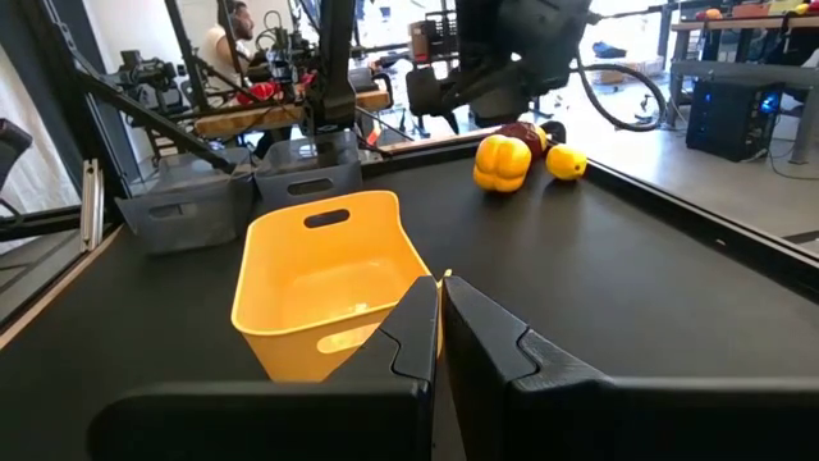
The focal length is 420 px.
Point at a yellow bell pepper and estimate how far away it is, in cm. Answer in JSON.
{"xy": [504, 154], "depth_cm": 55.2}
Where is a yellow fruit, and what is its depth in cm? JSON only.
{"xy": [567, 160], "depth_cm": 57.2}
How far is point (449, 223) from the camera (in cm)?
51.9
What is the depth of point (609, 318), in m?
0.331
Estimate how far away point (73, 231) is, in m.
0.720
